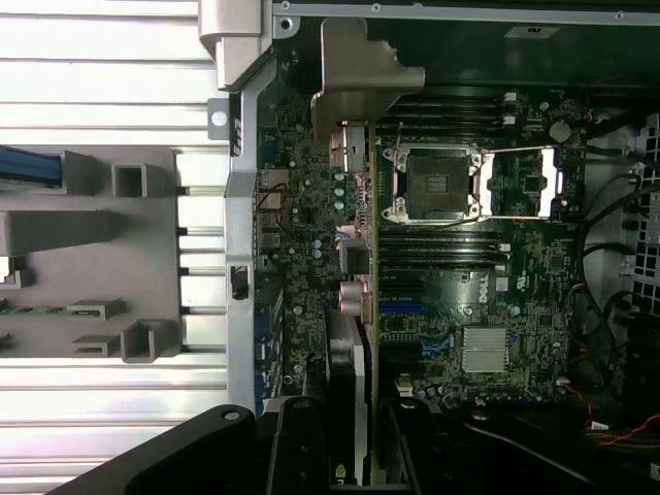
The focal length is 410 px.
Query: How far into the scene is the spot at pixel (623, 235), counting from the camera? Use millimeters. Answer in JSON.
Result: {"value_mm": 402}
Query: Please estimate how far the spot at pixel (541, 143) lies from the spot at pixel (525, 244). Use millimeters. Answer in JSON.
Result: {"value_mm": 96}
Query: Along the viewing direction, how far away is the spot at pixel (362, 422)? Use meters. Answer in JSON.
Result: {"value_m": 0.125}
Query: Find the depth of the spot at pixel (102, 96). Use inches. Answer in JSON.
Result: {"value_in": 15.1}
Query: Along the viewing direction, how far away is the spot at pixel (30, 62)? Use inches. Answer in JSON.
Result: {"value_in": 15.0}
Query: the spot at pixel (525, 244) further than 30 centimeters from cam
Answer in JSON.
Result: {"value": true}
